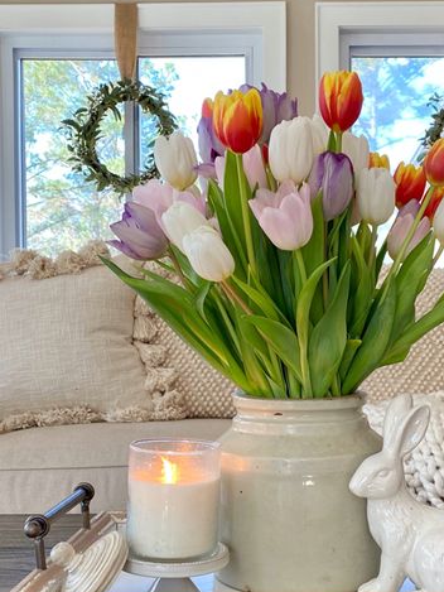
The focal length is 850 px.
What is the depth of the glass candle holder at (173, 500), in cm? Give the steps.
Endpoints: (173, 439), (173, 562)
True span ≈ 10.0 cm
Apparent span = 562 - 439 = 123 px
Distance = focal length · true span / apparent span = 850 · 10.0 / 123 = 69.1 cm
